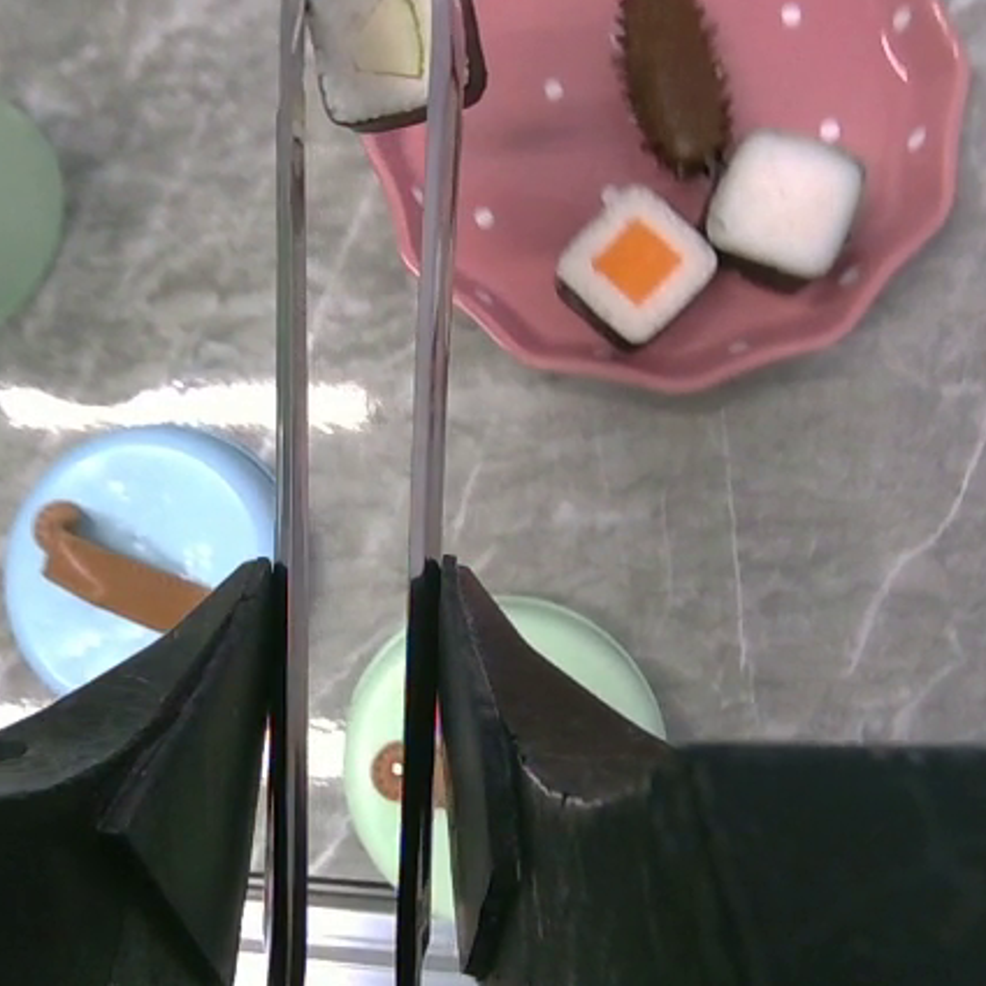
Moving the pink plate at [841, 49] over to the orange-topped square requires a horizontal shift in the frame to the left.
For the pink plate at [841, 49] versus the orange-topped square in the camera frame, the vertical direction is up.
